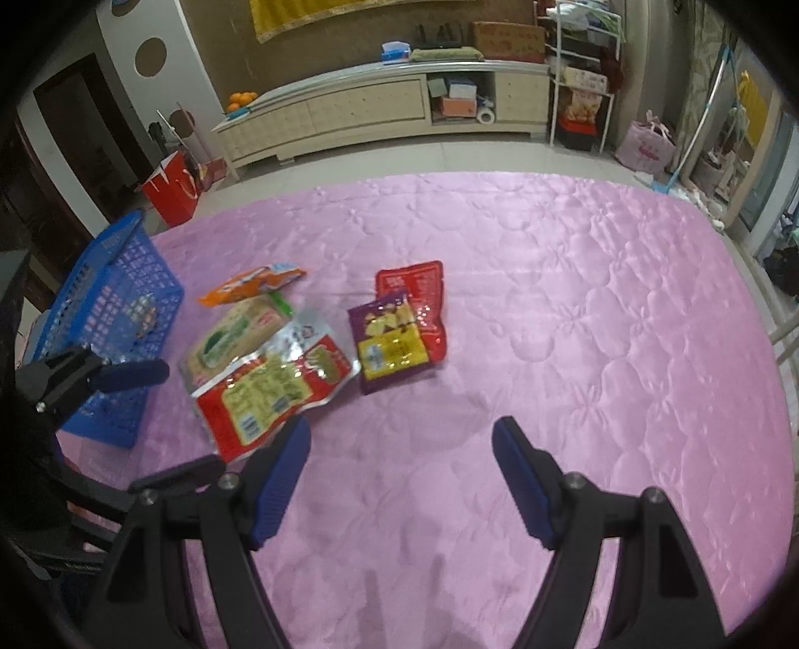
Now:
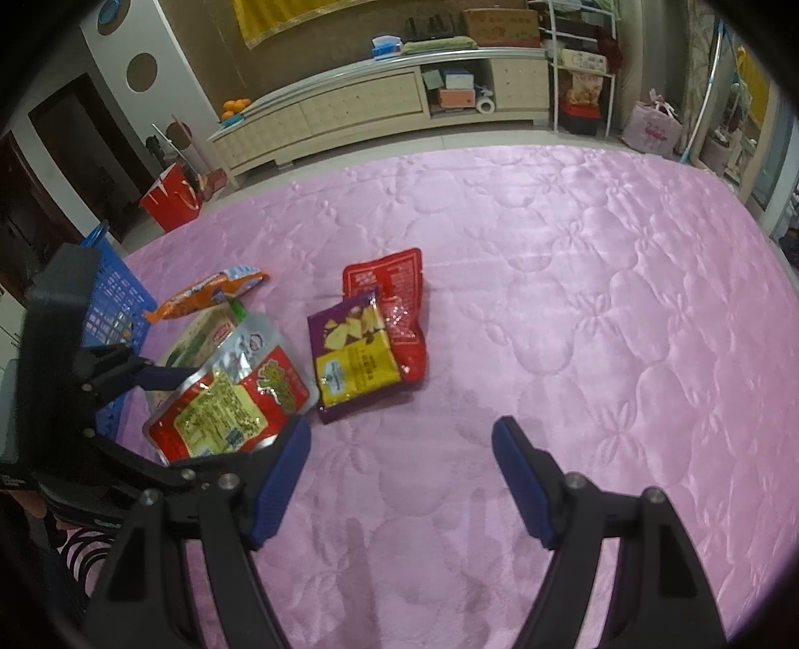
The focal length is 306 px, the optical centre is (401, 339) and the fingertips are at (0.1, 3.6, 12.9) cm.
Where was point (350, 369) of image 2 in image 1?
[388, 352]
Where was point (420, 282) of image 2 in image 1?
[441, 288]
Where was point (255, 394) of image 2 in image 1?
[303, 371]
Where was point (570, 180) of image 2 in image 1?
[561, 208]
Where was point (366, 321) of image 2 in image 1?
[400, 315]
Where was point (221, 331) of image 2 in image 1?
[266, 318]
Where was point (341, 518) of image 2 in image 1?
[378, 469]
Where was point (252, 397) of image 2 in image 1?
[300, 372]
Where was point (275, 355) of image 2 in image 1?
[324, 341]
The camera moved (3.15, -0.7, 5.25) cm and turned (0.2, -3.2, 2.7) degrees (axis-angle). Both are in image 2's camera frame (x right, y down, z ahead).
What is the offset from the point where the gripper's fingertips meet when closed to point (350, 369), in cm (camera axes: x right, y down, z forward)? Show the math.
Same point in image 1: (388, 352)
Lens distortion: small
Without the rotation = (388, 352) rotated by (-0.2, 3.2, -2.7) degrees = (406, 353)
Disparity in x = 406 - 350 = 56 px
Pixels from centre = 406 - 401 = 5 px
Depth = (focal length × move right - pixels from centre × move ahead) / disparity = (306 × 3.15 - 5 × 5.25) / 56 = (963.9 - 26.25) / 56 = 937.65 / 56 = 16.7 cm
Right of the camera = (x - centre x) × depth / focal length = (350 - 401) × 16.7 / 306 = -2.8 cm
Down from the camera = (y - centre y) × depth / focal length = (369 - 339) × 16.7 / 306 = 1.6 cm
Offset = (right, down, depth) - fingertips = (-2.8, 1.6, 16.7) - (0.1, 3.6, 12.9) = (-2.9, -2.0, 3.8) cm
Is that point where the fingertips would close? no
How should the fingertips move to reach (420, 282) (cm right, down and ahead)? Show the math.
Same point in image 1: (441, 288)
Lens distortion: small
Without the rotation = (441, 288) rotated by (-0.2, 3.2, -2.7) degrees = (456, 286)
Disparity in x = 456 - 420 = 36 px
Pixels from centre = 456 - 401 = 55 px
Depth = (focal length × move right - pixels from centre × move ahead) / disparity = (306 × 3.15 - 55 × 5.25) / 36 = (963.9 - 288.75) / 36 = 675.15 / 36 = 18.8 cm
Right of the camera = (x - centre x) × depth / focal length = (420 - 401) × 18.8 / 306 = 1.2 cm
Down from the camera = (y - centre y) × depth / focal length = (282 - 339) × 18.8 / 306 = -3.5 cm
Offset = (right, down, depth) - fingertips = (1.2, -3.5, 18.8) - (0.1, 3.6, 12.9) = (1.1, -7.1, 5.9) cm
Is that point where the fingertips would close? no
